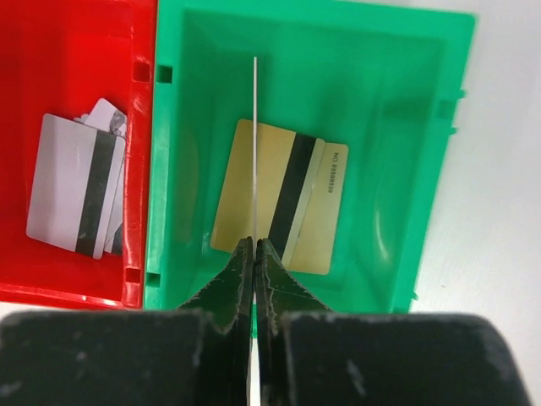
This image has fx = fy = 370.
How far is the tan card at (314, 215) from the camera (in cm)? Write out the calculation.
Physical size ≈ 8.4 cm
Opposite edges: (305, 272), (326, 143)
Size in pixels = sqrt((326 - 305)^2 + (272 - 143)^2) = 131 px
Depth = focal length * physical size / size in pixels = 370 * 8.4 / 131 = 23.7 cm
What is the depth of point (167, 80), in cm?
14.9
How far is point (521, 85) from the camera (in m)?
0.209
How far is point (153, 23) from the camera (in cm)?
14.2
